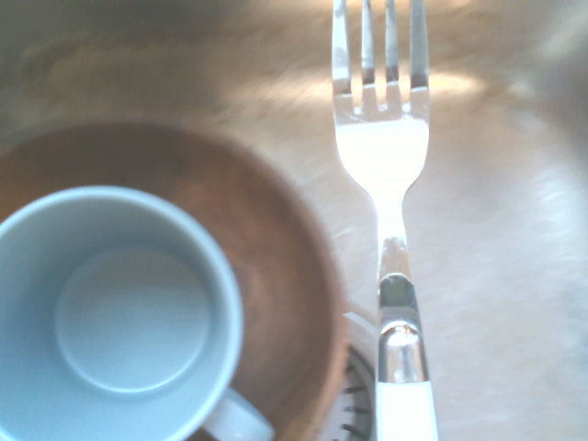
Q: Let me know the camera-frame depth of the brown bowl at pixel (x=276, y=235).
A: ~26.4 cm
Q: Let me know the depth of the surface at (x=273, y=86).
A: ~29.8 cm
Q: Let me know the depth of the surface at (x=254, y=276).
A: ~27.5 cm
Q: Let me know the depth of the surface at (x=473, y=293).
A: ~29.1 cm
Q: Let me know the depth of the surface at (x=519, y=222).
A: ~30.1 cm
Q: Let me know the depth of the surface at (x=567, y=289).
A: ~29.4 cm
